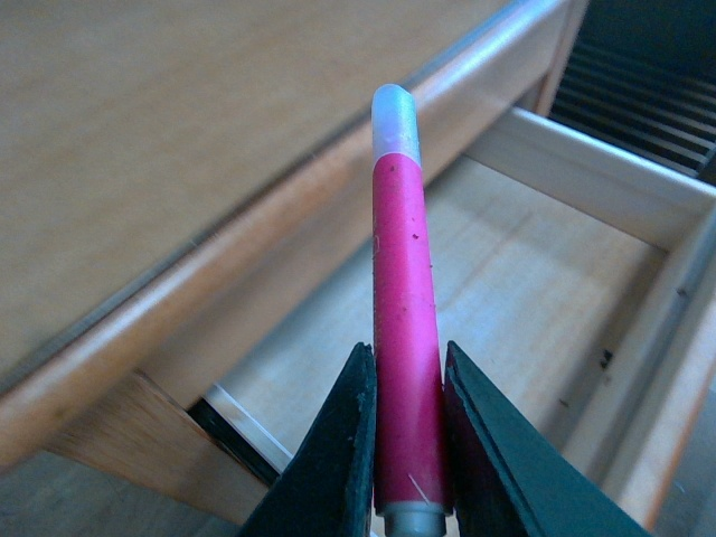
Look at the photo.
camera proximity the spot at pixel (157, 329) vs the spot at pixel (327, 439): the spot at pixel (327, 439)
the spot at pixel (44, 112) camera depth: 215 millimeters
viewer distance to the spot at pixel (446, 410): 89 millimeters
real distance the spot at pixel (361, 91) to the spot at pixel (327, 439): 184 millimeters
